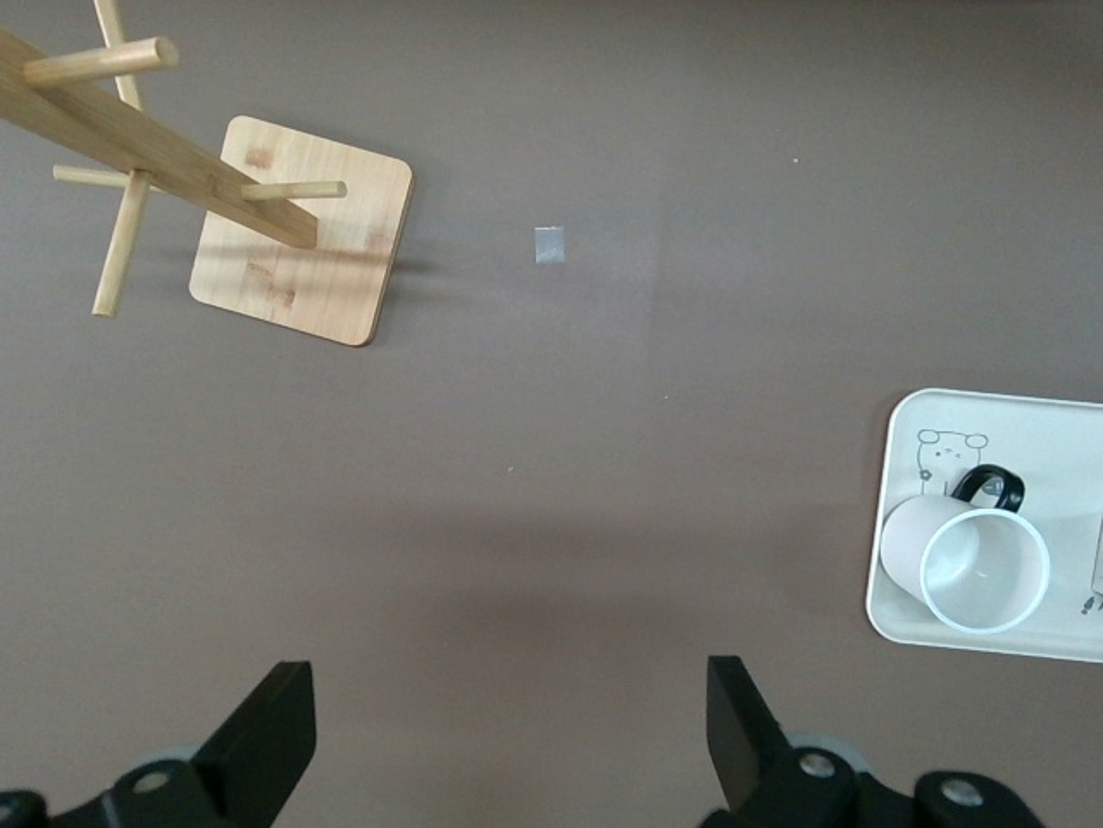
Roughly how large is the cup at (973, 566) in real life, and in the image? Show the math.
Actual size ~ 10.7 cm
Edges: (940, 496), (1003, 630)
Apparent size = sqrt((1003 - 940)**2 + (630 - 496)**2) = 148 px
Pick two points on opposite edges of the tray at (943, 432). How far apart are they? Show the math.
Actual size ~ 22.3 cm
Edges: (982, 651), (1006, 395)
Apparent size = sqrt((1006 - 982)**2 + (651 - 395)**2) = 257 px
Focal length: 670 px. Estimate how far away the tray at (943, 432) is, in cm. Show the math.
Distance = focal length * actual size / apparent size = 670 * 22.3 / 257 = 58.1 cm
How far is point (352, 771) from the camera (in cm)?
60.2
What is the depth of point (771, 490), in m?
0.58
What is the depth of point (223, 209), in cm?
43.4
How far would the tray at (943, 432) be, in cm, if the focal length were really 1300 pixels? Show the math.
Distance = focal length * actual size / apparent size = 1300 * 22.3 / 257 = 112.8 cm
